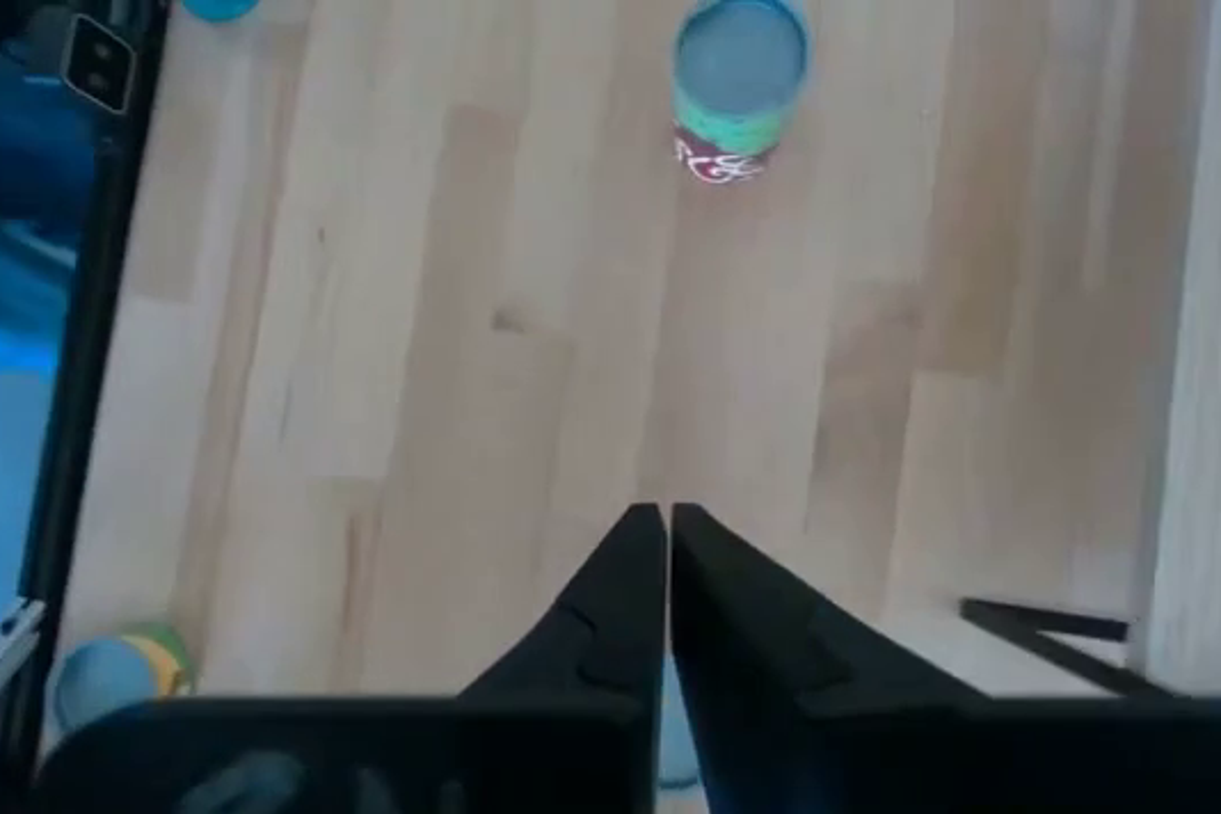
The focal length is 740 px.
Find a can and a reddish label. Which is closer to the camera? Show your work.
Can: pixel (741, 46), depth ≈ 34.6 cm
Reddish label: pixel (716, 168), depth ≈ 40.3 cm
Comparison: 34.6 < 40.3
Closer: can
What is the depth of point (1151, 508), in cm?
25.7
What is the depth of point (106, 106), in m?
0.430
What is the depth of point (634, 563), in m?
0.081
